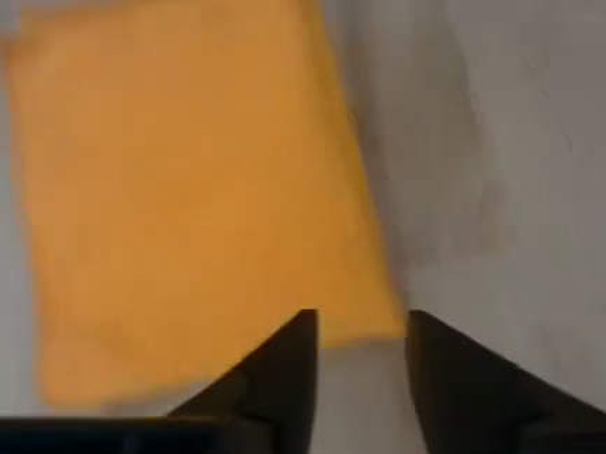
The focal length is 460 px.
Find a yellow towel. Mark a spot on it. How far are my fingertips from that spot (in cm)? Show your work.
Where the fingertips would meet: at (370, 337), depth ≈ 11.0 cm
Yellow towel: at (204, 232), depth ≈ 20.4 cm
Ahead = object depth − fingertip depth = 20.4 − 11.0 = 9.4 cm
Right of the fingertips ≈ -6.6 cm
Down from the fingertips ≈ -3.0 cm
Total distance = √(ahead² + right² + down²) = √(9.4² + (-6.6)² + (-3.0)²) = 11.9 cm
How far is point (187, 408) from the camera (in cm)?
6.2
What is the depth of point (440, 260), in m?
0.192
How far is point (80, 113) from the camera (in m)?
0.221
